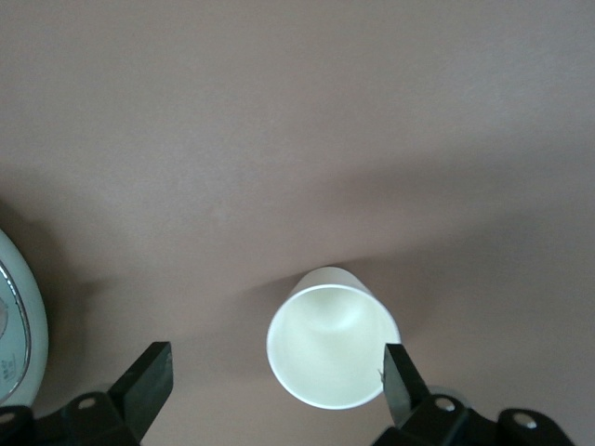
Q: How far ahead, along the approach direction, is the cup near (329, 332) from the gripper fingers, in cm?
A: ~12.1cm
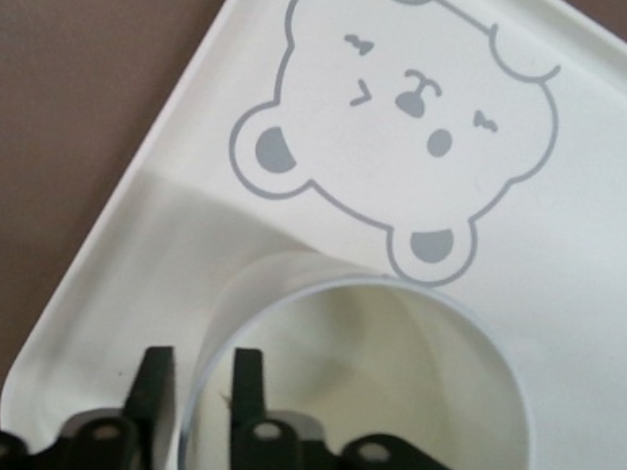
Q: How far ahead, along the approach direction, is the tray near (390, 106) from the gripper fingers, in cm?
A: ~5.5cm
